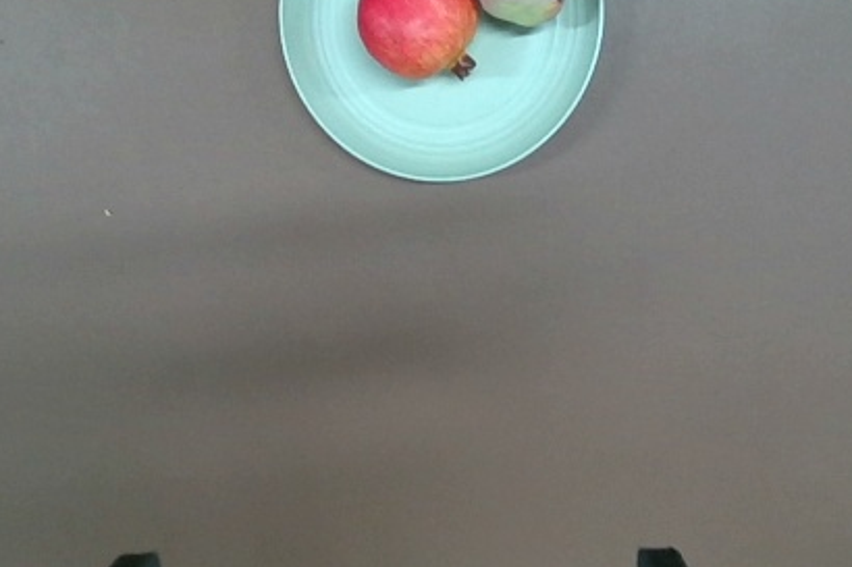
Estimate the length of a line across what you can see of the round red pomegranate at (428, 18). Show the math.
Real size ≈ 7.7 cm
Opposite edges: (358, 18), (476, 18)
Size in pixels = 476 - 358 = 118 px
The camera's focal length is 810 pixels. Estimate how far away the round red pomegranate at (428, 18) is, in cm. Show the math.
Distance from the camera = focal length * real size / size in pixels = 810 * 7.7 / 118 = 52.9 cm
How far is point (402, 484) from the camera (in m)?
0.67
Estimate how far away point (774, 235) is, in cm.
59.6
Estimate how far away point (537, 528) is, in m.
0.67
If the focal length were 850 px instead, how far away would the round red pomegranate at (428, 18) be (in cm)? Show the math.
Distance from the camera = focal length * real size / size in pixels = 850 * 7.7 / 118 = 55.5 cm
